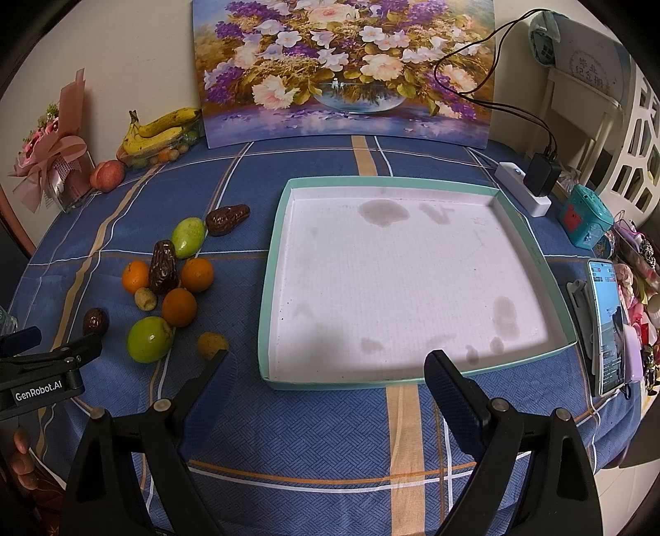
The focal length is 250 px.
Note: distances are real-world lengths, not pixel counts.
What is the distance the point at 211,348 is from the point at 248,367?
34 mm

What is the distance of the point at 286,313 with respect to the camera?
217mm

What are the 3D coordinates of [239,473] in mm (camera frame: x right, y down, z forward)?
(-66, 141, 140)

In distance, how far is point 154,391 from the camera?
0.17m

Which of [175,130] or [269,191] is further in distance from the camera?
[175,130]

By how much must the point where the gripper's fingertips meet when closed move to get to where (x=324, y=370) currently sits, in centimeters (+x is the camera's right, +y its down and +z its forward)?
(-0.4, 3.1, 6.0)

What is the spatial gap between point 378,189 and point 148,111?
0.58 meters

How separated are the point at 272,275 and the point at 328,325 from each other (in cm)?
6.4

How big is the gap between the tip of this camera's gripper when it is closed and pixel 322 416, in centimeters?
7.3

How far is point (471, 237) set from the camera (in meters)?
0.27

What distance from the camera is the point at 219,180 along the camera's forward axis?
34.4 centimetres

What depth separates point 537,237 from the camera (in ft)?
0.88

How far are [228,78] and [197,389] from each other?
20.29 inches

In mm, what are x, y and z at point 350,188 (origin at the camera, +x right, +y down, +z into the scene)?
(27, -116, 294)

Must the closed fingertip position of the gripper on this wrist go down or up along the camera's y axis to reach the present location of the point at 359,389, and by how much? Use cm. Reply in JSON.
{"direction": "down", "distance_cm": 3.9}

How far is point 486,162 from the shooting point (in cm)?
38.6

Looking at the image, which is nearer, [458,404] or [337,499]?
[458,404]

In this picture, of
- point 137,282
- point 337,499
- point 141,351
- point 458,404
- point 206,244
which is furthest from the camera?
point 206,244

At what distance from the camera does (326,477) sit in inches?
5.52

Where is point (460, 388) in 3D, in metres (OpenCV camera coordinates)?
(0.046, 0.037, 0.075)

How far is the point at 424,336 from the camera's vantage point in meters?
0.20

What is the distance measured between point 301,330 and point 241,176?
26.7cm

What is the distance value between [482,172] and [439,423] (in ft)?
1.35

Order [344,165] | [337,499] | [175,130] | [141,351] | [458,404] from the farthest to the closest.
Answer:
[175,130] > [344,165] > [141,351] > [337,499] > [458,404]

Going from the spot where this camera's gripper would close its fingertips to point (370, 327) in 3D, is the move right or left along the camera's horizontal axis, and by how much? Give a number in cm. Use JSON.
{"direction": "right", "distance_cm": 3.4}

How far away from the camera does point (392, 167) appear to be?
1.119ft

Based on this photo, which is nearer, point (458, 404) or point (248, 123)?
point (458, 404)
